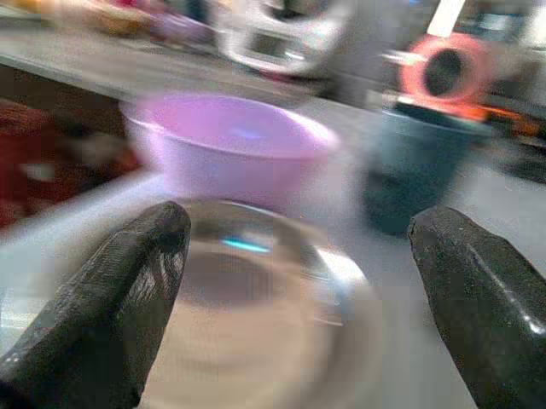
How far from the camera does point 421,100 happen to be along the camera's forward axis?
2.182 feet

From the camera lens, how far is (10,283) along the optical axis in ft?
0.55

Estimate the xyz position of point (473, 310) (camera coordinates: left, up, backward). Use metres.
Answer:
(-0.040, -0.022, -0.070)

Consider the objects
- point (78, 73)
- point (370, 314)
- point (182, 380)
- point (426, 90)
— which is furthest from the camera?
point (426, 90)

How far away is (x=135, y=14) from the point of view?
926 mm

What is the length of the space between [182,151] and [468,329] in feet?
0.57

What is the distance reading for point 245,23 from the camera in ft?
2.77

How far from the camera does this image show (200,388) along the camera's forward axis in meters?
0.14

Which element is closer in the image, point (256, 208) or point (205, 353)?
point (205, 353)

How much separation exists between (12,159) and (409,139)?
1.01 meters

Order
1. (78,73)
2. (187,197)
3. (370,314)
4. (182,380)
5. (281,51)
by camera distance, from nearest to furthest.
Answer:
(182,380) → (370,314) → (187,197) → (78,73) → (281,51)

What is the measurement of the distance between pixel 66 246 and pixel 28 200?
101.3 centimetres

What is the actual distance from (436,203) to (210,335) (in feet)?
0.57

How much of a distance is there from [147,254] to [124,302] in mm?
11

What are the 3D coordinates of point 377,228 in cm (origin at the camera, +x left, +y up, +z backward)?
(-8.1, -2.2, -27.7)

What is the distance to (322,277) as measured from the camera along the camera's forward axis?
0.682ft

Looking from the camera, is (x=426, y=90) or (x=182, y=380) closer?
(x=182, y=380)

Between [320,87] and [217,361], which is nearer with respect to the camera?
[217,361]

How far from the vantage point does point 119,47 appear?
0.82 m

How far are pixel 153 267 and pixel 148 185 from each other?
0.22m

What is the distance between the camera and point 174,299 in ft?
0.29

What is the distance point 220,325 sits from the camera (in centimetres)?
17.2

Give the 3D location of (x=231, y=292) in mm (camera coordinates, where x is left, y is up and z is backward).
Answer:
(24, -50, -190)
